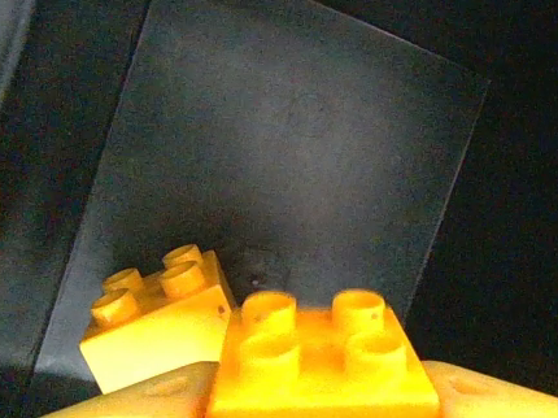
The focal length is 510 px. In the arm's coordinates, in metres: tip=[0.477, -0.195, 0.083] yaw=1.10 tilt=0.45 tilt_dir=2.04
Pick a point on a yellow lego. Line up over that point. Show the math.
Yellow lego: pixel (327, 364)
Spot straight below the gripper: (317, 389)
Offset right in the picture ≈ -0.003 m
Offset up in the picture ≈ 0.012 m
Picture right, in the arm's axes = (cos(yaw), sin(yaw)) = (cos(1.10), sin(1.10)) = (0.454, 0.891)
Picture up, in the arm's axes = (-sin(yaw), cos(yaw)) = (-0.891, 0.454)
Move = offset right × picture right + offset up × picture up = -0.003 × (0.454, 0.891) + 0.012 × (-0.891, 0.454) = (-0.012, 0.003) m
Target = tip + move = (0.477, -0.195) + (-0.012, 0.003) = (0.465, -0.192) m
Length of the move = √((-0.012)² + 0.003²) = 0.012 m
Already lined up (within 0.02 m)? 0.012 < 0.02, so yes
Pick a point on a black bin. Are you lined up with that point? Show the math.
Black bin: pixel (295, 117)
Spot straight below the gripper: (317, 389)
Offset right in the picture ≈ 0.009 m (measured parallel to the ground, though from here the point appears left of the landing spot)
Offset up in the picture ≈ 0.052 m
Picture right, in the arm's axes = (cos(yaw), sin(yaw)) = (cos(1.10), sin(1.10)) = (0.454, 0.891)
Picture up, in the arm's axes = (-sin(yaw), cos(yaw)) = (-0.891, 0.454)
Move = offset right × picture right + offset up × picture up = 0.009 × (0.454, 0.891) + 0.052 × (-0.891, 0.454) = (-0.042, 0.032) m
Target = tip + move = (0.477, -0.195) + (-0.042, 0.032) = (0.435, -0.163) m
Length of the move = √((-0.042)² + 0.032²) = 0.053 m
Lined up (within 0.02 m)? 0.053 ≥ 0.02, so no
